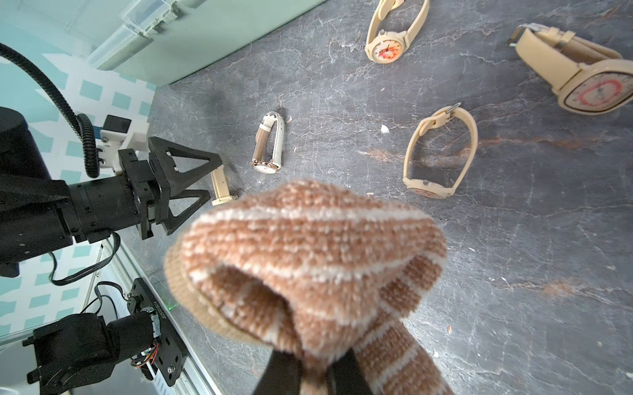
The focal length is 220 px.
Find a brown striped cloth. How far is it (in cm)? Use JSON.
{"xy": [295, 240], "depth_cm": 6.4}
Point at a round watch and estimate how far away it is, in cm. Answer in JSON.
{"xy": [385, 47], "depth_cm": 22.6}
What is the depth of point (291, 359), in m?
0.064
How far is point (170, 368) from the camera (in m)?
0.433
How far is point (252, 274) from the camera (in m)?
0.068
